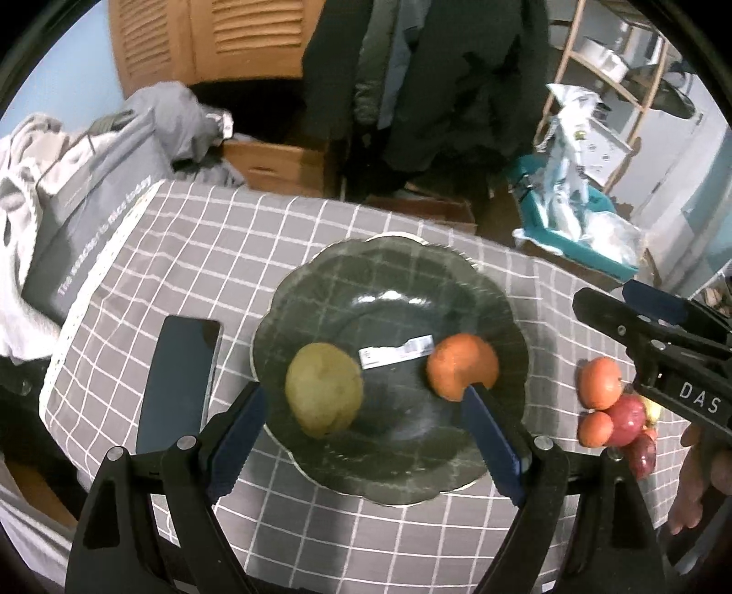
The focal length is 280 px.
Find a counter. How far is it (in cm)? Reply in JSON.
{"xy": [192, 237], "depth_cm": 30.2}
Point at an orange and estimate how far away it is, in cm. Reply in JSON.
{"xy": [461, 365], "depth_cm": 22.0}
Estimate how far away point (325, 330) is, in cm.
27.3
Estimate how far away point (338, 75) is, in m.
0.38
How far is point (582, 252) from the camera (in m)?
0.43
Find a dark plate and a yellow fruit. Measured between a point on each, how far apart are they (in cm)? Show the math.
Dark plate: pixel (388, 274), depth ~ 30.5 cm
Yellow fruit: pixel (324, 389), depth ~ 19.5 cm
Difference across the image ~ 11.0 cm
Depth difference = 30.5 - 19.5 = 11.0 cm
Total distance = sqrt(difference across the image**2 + depth difference**2) = sqrt(11.0**2 + 11.0**2) = 15.6 cm
